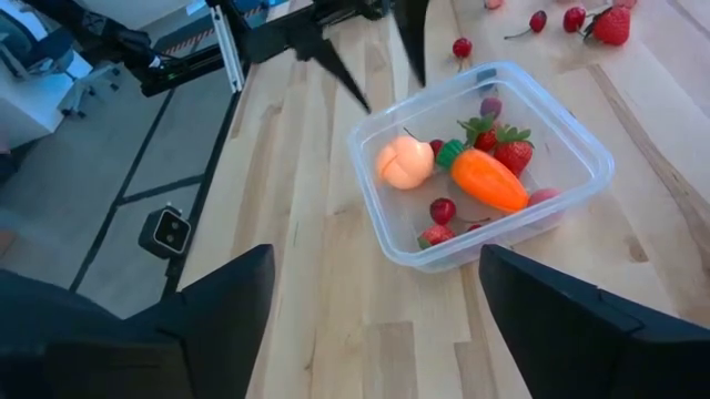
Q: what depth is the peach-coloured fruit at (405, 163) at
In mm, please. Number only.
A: 337
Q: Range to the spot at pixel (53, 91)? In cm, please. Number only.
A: 361.3
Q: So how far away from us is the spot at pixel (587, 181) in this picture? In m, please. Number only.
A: 0.255
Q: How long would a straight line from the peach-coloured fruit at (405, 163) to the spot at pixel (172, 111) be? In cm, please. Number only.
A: 295.7
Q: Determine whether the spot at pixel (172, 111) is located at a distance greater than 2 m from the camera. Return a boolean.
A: true
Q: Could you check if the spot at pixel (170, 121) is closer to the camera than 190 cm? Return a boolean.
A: false
